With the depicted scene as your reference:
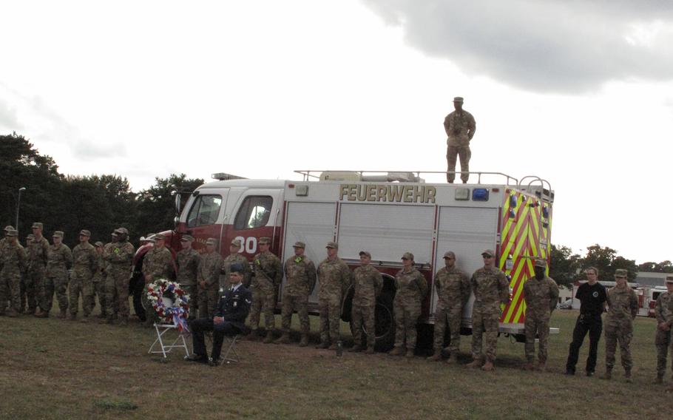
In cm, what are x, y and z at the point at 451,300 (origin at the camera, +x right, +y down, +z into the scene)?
(181, 142, 1223)

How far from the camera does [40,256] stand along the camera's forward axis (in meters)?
16.2

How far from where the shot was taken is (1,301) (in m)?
15.8

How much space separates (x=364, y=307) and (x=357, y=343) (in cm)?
79

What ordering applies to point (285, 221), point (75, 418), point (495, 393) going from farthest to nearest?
point (285, 221) > point (495, 393) > point (75, 418)

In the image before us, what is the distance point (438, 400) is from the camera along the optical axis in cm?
922

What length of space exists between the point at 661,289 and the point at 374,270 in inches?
1696

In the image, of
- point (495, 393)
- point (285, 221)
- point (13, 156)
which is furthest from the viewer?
point (13, 156)

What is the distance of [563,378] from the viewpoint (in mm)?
11422

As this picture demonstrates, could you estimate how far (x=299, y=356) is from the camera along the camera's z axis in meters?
12.4

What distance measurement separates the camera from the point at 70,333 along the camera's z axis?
13547 mm

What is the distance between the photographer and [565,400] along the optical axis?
31.5ft

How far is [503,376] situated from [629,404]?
2.05 metres

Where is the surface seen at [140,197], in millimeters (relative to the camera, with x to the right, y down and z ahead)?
(-17994, -1186, 71312)

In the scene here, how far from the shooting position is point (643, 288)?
53062 millimetres

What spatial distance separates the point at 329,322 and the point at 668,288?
5.44 metres

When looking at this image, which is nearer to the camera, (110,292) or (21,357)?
(21,357)

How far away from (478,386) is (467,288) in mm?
2195

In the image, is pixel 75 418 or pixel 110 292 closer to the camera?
pixel 75 418

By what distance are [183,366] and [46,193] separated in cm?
6137

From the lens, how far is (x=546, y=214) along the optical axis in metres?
13.8

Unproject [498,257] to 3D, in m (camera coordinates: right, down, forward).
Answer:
(2.54, 0.75, 12.16)

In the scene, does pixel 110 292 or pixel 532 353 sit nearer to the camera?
pixel 532 353
